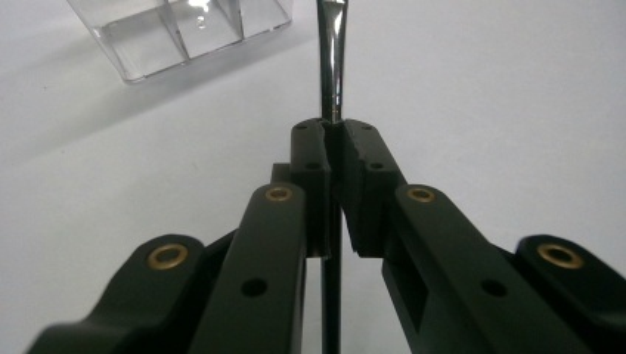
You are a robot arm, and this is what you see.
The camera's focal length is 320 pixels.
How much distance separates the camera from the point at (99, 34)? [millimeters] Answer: The depth is 202 millimeters.
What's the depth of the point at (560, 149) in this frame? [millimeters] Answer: The point at (560, 149) sits about 221 millimeters away.
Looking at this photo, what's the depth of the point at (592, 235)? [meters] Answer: Around 0.199 meters.
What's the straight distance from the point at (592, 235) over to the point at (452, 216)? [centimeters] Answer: I get 19.4 centimeters.
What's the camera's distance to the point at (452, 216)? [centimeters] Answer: 7.2 centimeters from the camera.
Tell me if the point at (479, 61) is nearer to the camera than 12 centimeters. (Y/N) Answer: N.
